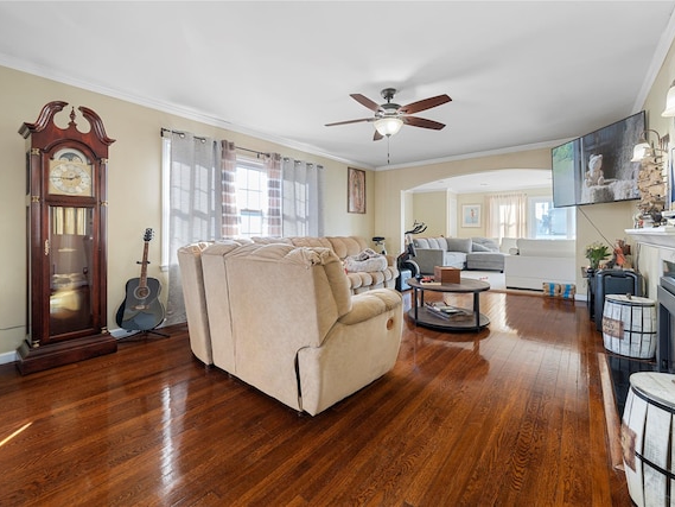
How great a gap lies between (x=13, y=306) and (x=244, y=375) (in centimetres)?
220

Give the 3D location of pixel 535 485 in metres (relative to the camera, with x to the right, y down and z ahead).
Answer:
(0.84, 0.99, 1.43)

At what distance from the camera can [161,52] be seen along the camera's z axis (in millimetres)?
2627

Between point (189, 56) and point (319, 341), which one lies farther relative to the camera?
point (189, 56)

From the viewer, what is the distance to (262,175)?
16.0 feet

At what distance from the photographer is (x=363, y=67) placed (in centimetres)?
288

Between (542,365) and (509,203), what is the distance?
867 cm

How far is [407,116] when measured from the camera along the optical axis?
333 cm

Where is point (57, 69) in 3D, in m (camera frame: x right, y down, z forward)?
(-2.46, -1.62, 2.83)

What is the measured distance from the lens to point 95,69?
9.36 ft

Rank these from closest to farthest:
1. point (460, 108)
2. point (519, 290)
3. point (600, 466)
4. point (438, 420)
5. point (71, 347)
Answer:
point (600, 466), point (438, 420), point (71, 347), point (460, 108), point (519, 290)

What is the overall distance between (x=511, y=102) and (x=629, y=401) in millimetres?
3371

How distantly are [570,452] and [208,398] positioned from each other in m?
2.03

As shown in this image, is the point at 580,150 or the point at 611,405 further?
the point at 580,150

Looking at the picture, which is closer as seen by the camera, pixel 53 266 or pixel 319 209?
pixel 53 266

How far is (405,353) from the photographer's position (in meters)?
2.95

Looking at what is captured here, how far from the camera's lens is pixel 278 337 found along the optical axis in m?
1.94

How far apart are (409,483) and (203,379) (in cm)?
164

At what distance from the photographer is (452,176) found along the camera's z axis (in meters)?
6.32

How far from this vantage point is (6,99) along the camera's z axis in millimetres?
2642

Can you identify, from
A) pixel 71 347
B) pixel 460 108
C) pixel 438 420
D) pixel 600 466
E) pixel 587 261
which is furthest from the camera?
pixel 587 261

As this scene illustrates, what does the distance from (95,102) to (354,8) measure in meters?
2.67

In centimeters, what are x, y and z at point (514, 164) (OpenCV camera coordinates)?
(297, -150, 565)
